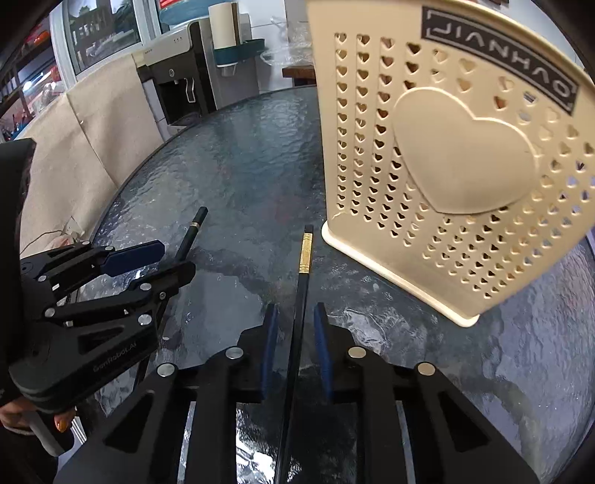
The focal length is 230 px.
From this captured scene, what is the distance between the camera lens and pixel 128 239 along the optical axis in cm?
19.1

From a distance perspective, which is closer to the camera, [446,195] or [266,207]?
[446,195]

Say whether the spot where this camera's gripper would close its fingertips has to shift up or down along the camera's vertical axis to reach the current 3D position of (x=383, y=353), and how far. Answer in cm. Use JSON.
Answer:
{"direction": "down", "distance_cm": 2.5}

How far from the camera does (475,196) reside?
0.07 metres

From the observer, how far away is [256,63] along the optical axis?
25.77 inches

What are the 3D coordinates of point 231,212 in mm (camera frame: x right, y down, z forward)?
(-58, -34, 196)

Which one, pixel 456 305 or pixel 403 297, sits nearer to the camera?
pixel 456 305

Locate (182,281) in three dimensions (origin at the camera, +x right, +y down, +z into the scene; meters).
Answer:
(-0.077, 0.020, 0.140)

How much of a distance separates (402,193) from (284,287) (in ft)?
0.31

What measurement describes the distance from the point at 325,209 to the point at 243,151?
0.462ft

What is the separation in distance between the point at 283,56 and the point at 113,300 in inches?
33.07

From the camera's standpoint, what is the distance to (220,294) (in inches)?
5.94

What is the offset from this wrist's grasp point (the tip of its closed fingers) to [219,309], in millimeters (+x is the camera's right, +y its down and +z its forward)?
(-53, 3, 16)

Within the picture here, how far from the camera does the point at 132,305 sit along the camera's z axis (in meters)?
0.09

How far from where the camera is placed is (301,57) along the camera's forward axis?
1.835ft

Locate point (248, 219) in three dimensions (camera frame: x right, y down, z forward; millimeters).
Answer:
(-41, -27, 189)

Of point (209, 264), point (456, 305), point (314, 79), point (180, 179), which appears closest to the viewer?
point (456, 305)

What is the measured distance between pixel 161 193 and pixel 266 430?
0.831 ft

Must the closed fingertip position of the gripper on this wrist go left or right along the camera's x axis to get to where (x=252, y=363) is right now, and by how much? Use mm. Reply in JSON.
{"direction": "left", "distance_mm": 17}

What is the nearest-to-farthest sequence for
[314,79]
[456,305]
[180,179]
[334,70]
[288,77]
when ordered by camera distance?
[334,70] → [456,305] → [180,179] → [314,79] → [288,77]

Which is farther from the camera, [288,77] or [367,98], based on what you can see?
[288,77]

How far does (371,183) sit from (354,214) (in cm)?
3.0

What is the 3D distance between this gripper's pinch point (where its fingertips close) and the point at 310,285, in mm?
26

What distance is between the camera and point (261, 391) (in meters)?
0.06

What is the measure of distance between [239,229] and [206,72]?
682 millimetres

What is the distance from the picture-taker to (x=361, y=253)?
152 mm

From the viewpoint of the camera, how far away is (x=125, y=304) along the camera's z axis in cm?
8.7
